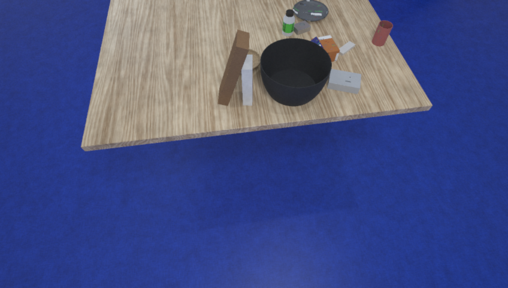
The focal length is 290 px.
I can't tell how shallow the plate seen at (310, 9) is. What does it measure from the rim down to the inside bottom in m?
0.012

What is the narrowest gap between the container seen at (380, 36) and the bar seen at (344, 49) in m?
0.076

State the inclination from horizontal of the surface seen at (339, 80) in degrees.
0

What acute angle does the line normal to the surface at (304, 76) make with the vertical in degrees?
1

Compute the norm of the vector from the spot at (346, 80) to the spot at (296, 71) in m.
0.178

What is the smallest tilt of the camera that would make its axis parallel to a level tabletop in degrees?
58

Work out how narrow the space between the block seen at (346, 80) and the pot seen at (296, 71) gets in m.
0.023

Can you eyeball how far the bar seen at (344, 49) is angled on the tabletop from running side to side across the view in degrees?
43

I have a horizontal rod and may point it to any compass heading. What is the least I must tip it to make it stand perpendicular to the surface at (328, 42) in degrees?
90

